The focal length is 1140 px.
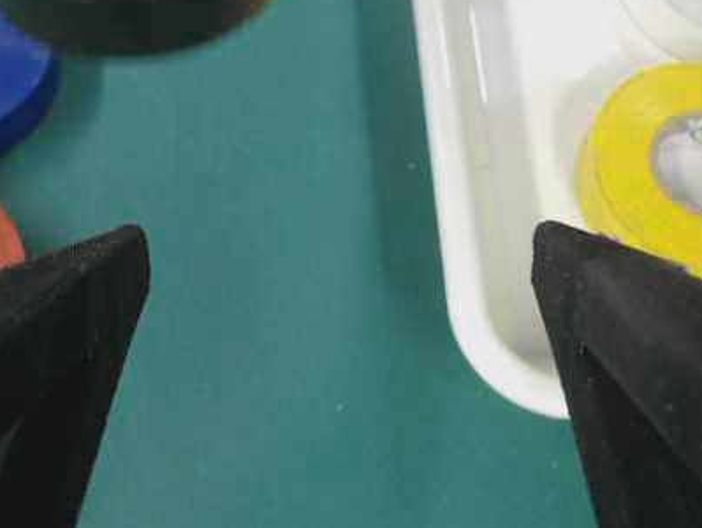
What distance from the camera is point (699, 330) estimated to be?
0.349 feet

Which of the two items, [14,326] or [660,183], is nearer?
[14,326]

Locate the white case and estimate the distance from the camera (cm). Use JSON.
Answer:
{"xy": [460, 131], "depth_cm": 32.7}

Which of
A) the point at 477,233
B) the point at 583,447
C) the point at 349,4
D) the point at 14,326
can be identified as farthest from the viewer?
the point at 349,4

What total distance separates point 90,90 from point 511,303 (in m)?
0.15

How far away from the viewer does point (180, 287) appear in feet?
1.10

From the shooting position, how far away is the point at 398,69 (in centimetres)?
37.4

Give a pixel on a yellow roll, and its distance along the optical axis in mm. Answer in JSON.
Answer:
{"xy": [701, 175], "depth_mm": 360}

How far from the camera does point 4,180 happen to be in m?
0.34

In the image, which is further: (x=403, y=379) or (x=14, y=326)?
(x=403, y=379)

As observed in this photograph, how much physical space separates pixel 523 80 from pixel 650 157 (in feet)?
0.17

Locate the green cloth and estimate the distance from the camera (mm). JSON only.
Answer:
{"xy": [294, 308], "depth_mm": 337}

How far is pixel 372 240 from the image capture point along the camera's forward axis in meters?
0.35

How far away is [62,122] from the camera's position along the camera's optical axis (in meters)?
0.35

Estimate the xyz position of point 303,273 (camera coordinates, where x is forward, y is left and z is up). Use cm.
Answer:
(34.2, 1.4, -0.3)

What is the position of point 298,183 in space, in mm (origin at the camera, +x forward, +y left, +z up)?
(354, 16, 25)

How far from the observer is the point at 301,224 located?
34.9 cm

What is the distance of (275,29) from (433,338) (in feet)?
0.39

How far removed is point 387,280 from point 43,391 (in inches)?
9.05

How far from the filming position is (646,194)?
34.1cm
